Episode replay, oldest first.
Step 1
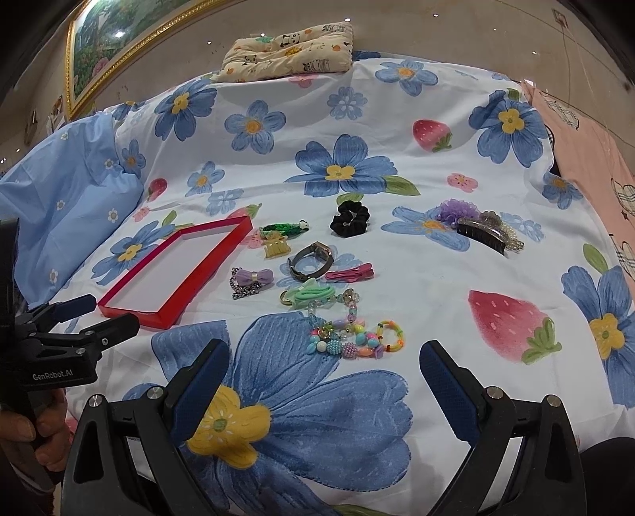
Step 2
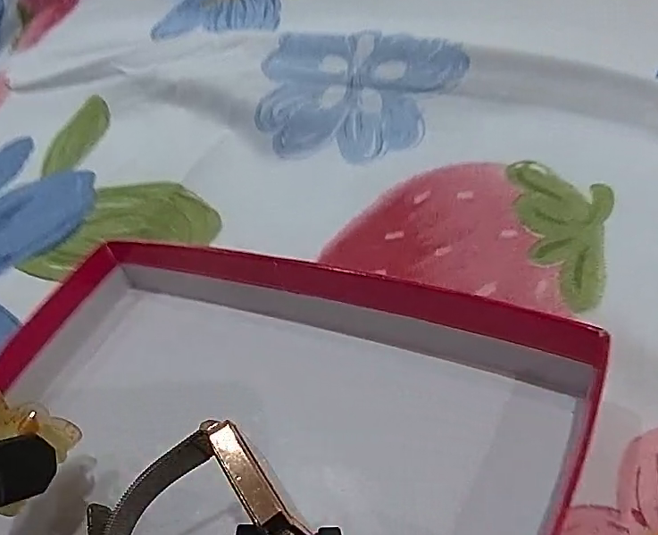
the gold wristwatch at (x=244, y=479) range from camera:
11.5 centimeters.
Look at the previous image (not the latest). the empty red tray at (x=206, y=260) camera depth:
34.3 centimeters.
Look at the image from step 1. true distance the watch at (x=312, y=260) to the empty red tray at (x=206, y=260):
16.1 centimeters.
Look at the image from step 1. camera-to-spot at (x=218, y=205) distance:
59.8 centimeters.
